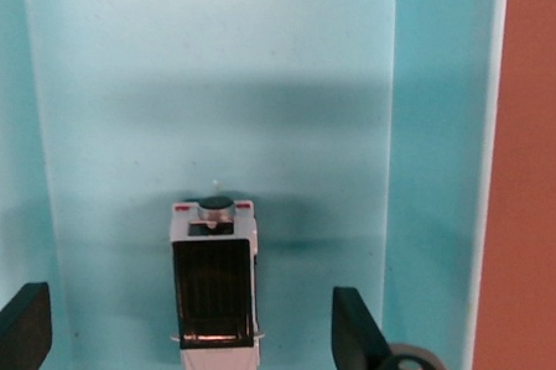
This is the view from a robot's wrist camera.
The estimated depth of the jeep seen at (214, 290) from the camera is 26 cm.
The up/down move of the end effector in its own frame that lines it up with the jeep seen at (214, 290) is 4 cm down.
